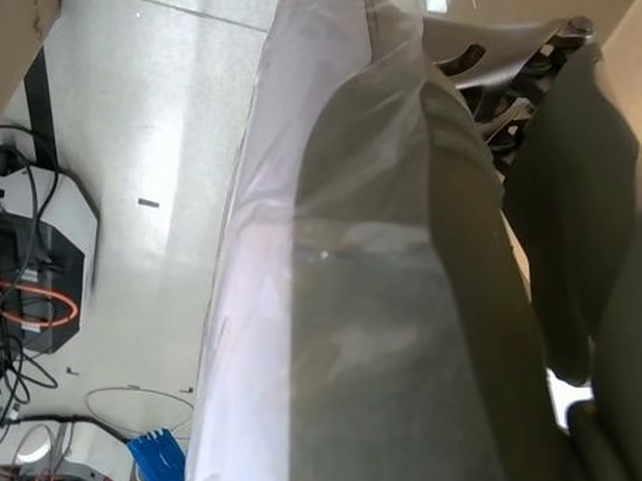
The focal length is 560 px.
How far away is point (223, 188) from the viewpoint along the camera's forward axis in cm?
106.8

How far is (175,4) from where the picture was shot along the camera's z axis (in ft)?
2.490

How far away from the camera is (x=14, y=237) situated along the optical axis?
3.102ft

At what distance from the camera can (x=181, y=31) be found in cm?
79.0

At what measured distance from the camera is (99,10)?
0.774 metres
